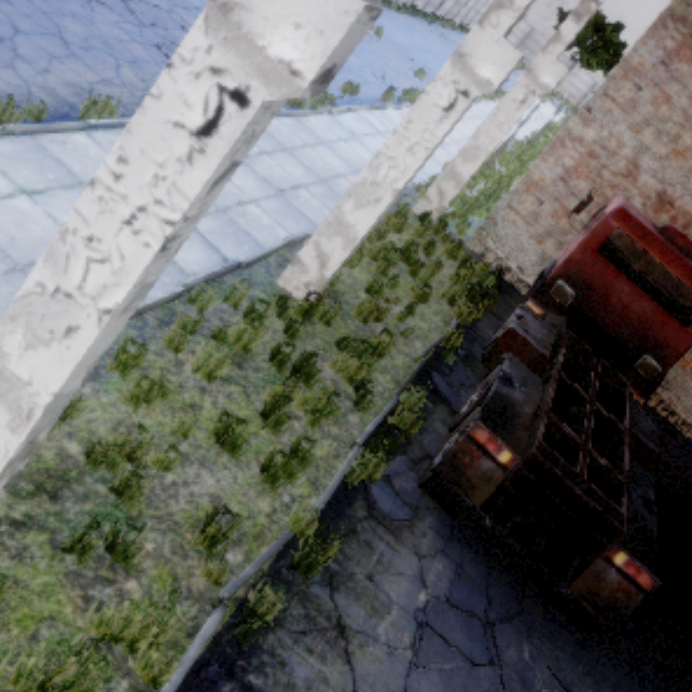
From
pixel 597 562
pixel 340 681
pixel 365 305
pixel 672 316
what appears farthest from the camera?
pixel 672 316

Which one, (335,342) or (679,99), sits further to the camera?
(679,99)

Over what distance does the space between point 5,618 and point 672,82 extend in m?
15.2

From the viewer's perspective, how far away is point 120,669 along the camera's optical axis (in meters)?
6.31

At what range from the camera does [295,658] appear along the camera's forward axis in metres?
7.20

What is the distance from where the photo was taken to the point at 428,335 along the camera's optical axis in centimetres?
1328

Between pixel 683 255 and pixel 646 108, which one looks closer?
pixel 683 255

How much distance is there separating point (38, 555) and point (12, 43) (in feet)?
28.7

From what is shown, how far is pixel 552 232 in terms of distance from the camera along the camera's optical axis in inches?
681

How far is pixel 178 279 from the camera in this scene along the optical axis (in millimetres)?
10142

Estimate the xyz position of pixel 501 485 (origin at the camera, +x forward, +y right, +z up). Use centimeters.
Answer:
(933, 194, -163)

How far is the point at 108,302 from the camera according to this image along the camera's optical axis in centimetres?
512

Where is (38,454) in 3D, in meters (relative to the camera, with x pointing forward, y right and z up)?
(7.18, -2.52, -0.83)

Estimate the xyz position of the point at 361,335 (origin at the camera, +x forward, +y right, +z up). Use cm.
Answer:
(1187, 30, 24)

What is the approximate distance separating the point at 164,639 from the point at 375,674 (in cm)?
216

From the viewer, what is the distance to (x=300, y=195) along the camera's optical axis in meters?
14.4

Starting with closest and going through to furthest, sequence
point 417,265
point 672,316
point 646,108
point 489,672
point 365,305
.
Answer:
point 489,672
point 365,305
point 672,316
point 417,265
point 646,108

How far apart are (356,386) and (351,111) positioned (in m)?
12.4

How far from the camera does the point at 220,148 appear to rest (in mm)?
4489

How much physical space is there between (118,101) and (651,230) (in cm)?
939

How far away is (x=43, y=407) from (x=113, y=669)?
6.75 feet

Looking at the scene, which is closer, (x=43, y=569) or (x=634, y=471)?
(x=43, y=569)

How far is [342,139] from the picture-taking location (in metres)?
18.4
